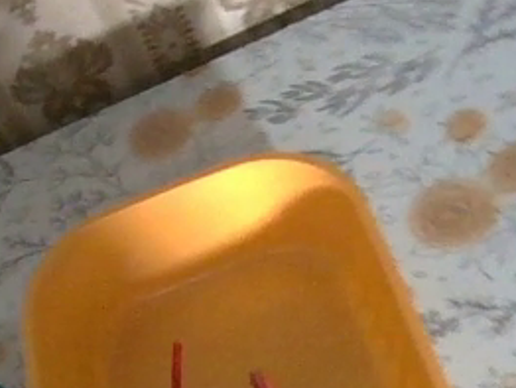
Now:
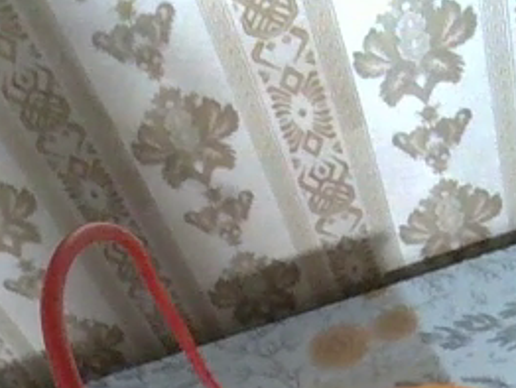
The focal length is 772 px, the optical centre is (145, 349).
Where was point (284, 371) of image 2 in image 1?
[103, 168]
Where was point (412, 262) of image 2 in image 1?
[234, 33]
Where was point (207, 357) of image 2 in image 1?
[17, 163]
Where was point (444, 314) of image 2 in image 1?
[270, 86]
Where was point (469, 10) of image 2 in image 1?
out of view
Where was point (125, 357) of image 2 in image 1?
out of view
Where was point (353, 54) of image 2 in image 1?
out of view
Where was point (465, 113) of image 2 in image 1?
out of view
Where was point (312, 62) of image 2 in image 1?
out of view
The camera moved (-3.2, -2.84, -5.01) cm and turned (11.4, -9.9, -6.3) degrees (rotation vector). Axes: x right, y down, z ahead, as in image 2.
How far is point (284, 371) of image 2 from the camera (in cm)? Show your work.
In image 1: (103, 168)
Lens distortion: small
With the camera's turn undone = (103, 168) rotated by (-11.4, 9.9, 6.3) degrees = (248, 328)
Disparity in y = 328 − 371 = -43 px
Pixels from centre = 328 − 349 = -21 px
Depth = (focal length × move down − pixels from centre × move ahead) ÷ disparity = (772 × (-2.84) − (-21) × (-5.01)) ÷ (-43) = (-2192.48 − 105.21) ÷ (-43) = -2297.69 ÷ (-43) = 53.4 cm
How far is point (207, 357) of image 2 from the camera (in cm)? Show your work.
In image 1: (17, 163)
Lens distortion: small
With the camera's turn undone = (17, 163) rotated by (-11.4, 9.9, 6.3) degrees = (165, 316)
Disparity in x = 165 − 207 = -42 px
Pixels from centre = 165 − 145 = 20 px
Depth = (focal length × move right − pixels from centre × move ahead) ÷ disparity = (772 × (-3.2) − 20 × (-5.01)) ÷ (-42) = (-2470.4 − (-100.2)) ÷ (-42) = -2370.2 ÷ (-42) = 56.4 cm
